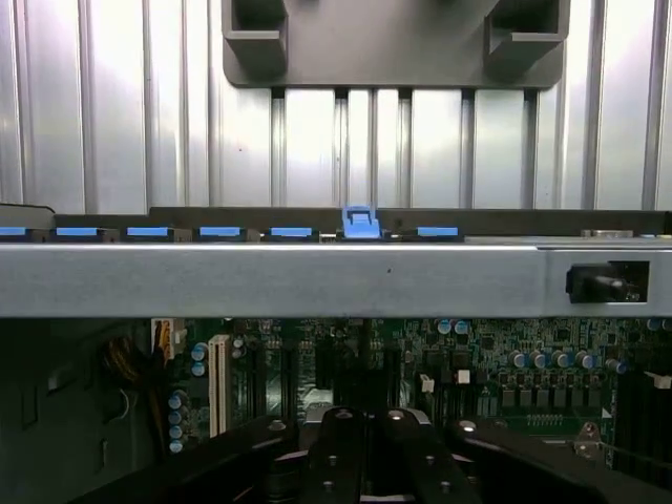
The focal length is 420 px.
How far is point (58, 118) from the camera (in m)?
0.258
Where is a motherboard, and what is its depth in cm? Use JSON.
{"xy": [540, 377], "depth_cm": 24.9}
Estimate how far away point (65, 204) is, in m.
0.259
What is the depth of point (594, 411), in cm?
25.2
